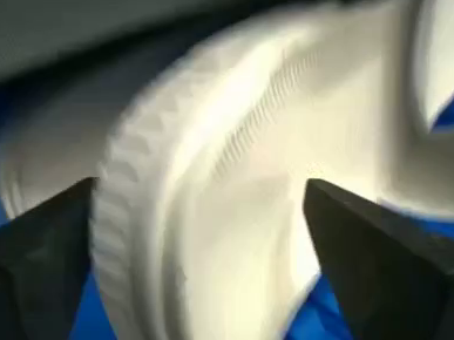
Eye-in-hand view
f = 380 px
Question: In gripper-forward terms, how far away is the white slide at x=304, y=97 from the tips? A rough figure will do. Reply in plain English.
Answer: The gripper's remaining advance to be level with the white slide at x=304, y=97 is 0.02 m.

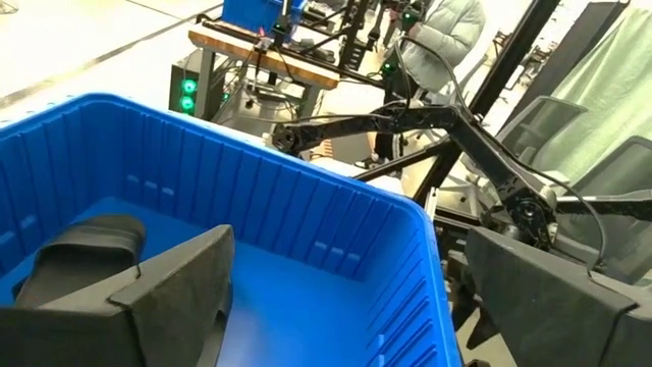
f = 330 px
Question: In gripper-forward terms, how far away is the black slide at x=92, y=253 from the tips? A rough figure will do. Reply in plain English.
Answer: The gripper's remaining advance to be level with the black slide at x=92, y=253 is 0.27 m.

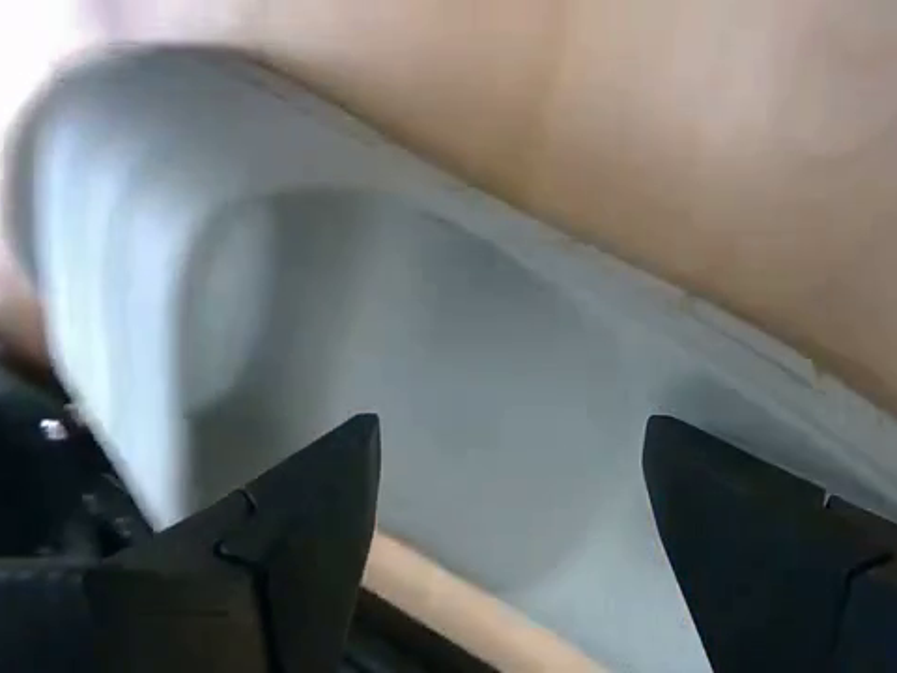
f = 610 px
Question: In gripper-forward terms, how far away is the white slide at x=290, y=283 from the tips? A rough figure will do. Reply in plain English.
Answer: The gripper's remaining advance to be level with the white slide at x=290, y=283 is 0.04 m.

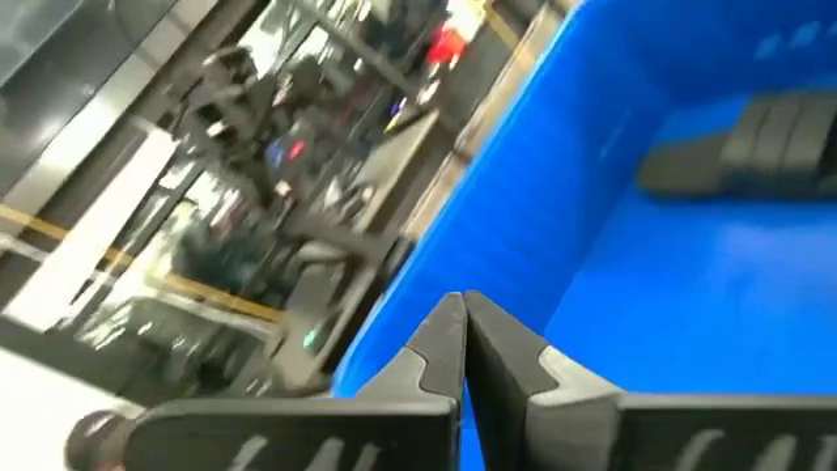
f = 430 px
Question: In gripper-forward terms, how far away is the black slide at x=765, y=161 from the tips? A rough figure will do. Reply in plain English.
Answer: The gripper's remaining advance to be level with the black slide at x=765, y=161 is 0.30 m.

